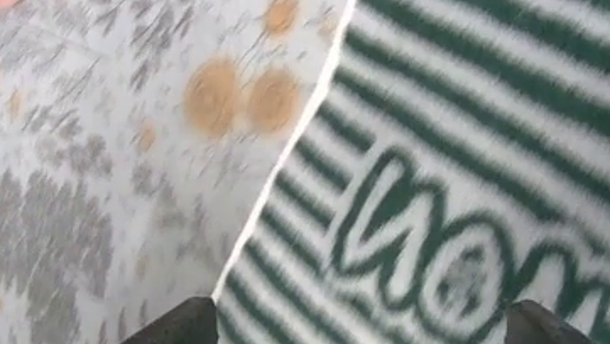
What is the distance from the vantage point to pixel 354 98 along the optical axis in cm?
29.6

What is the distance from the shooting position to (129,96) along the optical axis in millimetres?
406

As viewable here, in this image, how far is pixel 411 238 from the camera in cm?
26.6

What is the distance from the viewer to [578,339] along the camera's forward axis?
0.11 m

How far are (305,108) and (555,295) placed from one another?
5.42 inches

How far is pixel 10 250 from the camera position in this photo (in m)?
0.47

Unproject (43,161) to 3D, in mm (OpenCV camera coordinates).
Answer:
(-158, -6, 459)

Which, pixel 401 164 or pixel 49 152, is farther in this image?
pixel 49 152

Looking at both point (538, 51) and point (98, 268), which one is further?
point (98, 268)

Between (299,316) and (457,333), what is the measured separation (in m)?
0.07

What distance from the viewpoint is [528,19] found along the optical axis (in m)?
0.25

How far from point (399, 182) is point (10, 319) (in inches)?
12.01

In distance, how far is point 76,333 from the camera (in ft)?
1.37

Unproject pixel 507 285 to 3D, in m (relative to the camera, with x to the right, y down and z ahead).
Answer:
(0.068, 0.038, 0.238)

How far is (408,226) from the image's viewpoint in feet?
0.88

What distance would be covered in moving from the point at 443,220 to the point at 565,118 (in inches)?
2.16

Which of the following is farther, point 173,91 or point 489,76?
point 173,91

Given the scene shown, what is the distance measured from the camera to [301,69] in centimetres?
32.1

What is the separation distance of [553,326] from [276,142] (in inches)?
8.65

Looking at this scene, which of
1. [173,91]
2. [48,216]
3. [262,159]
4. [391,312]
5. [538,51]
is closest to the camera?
[538,51]

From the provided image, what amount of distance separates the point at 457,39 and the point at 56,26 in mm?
287

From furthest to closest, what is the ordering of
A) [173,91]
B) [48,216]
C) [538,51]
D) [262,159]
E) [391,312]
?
[48,216] → [173,91] → [262,159] → [391,312] → [538,51]

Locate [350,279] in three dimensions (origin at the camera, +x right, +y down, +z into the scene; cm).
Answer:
(1.8, 4.2, 28.2)
